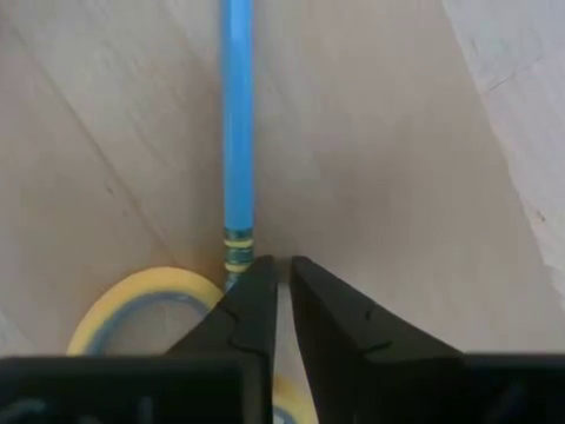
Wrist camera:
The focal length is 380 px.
Quick one: fingertip distance to the blue pencil at x=238, y=130? 4.3 cm away.
